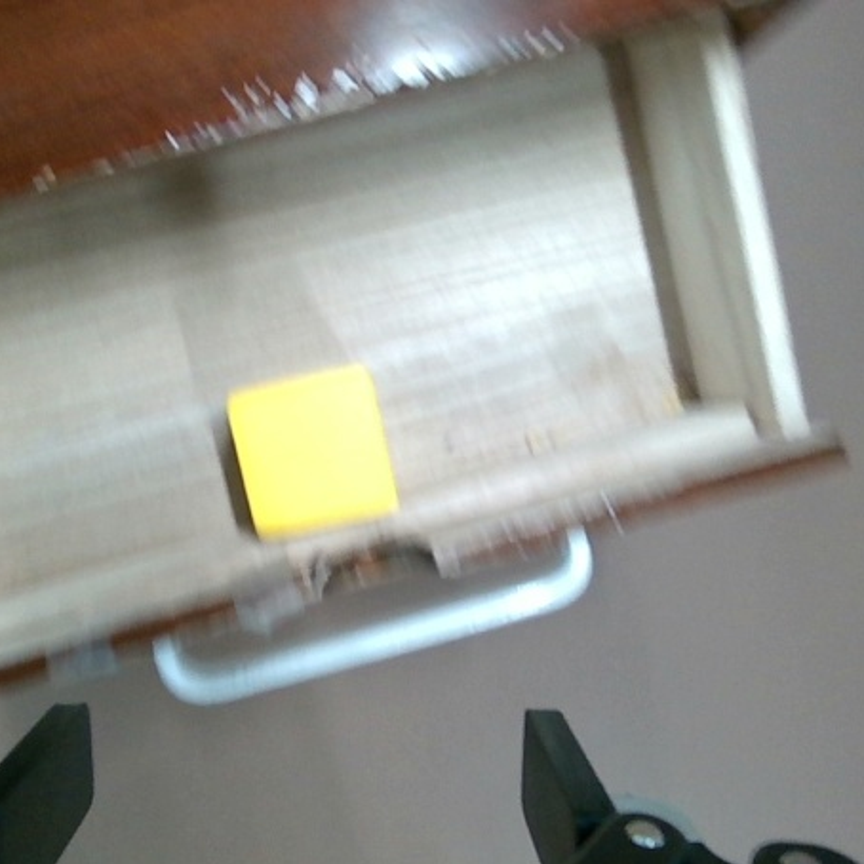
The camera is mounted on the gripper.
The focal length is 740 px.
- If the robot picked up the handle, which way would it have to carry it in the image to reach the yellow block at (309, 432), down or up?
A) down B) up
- B)
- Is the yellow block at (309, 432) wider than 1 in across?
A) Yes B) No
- A)
